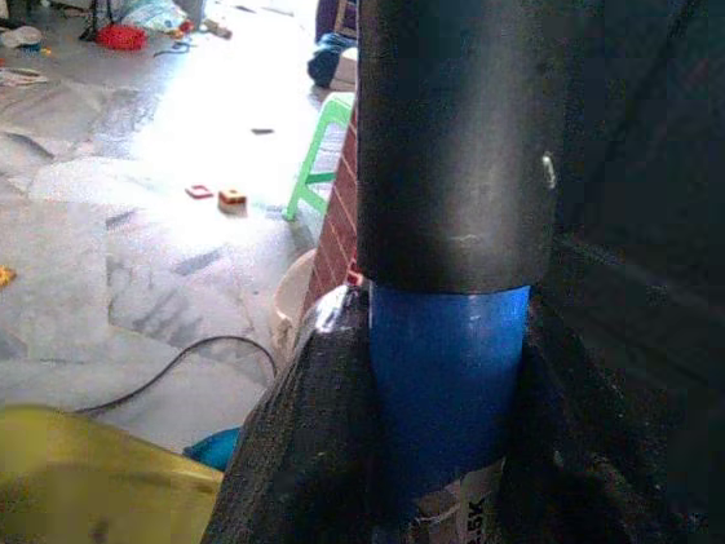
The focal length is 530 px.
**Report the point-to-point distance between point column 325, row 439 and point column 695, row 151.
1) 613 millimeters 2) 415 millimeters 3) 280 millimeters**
1)

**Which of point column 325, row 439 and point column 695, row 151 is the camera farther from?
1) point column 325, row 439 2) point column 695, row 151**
2)

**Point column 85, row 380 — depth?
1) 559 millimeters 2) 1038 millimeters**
2)

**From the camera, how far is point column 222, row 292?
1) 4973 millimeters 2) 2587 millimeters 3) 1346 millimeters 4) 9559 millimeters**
3)

